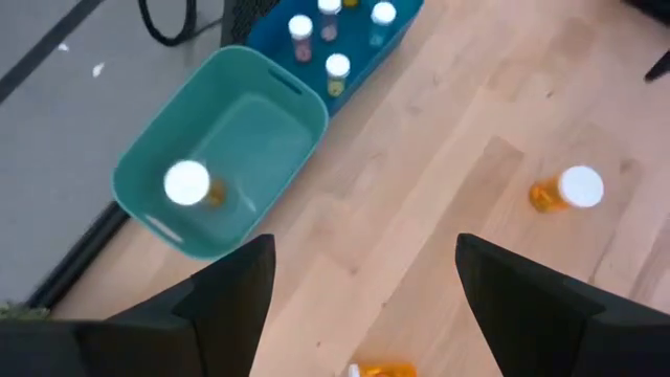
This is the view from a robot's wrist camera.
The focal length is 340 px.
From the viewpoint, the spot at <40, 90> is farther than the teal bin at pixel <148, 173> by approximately 759 mm.
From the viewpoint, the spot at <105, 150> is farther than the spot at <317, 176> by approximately 677 mm.
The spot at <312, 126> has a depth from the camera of 399 mm.
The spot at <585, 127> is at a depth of 439 mm.
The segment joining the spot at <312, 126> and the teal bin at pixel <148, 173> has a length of 187 mm.
